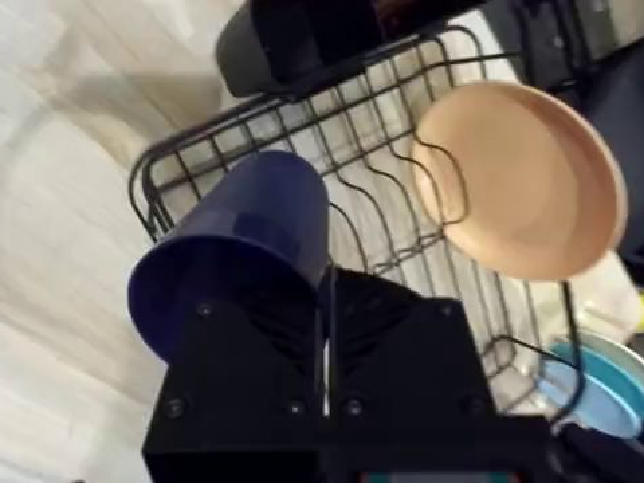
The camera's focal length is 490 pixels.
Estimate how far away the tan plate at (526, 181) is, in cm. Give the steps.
Real span: about 17.3 cm
Opposite edges: (453, 90), (584, 270)
Span in the image = sqrt((584 - 453)^2 + (270 - 90)^2) = 223 px
Depth = focal length * real span / span in the image = 490 * 17.3 / 223 = 38.0 cm
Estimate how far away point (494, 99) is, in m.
0.371
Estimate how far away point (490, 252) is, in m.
0.448
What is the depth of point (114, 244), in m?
0.363
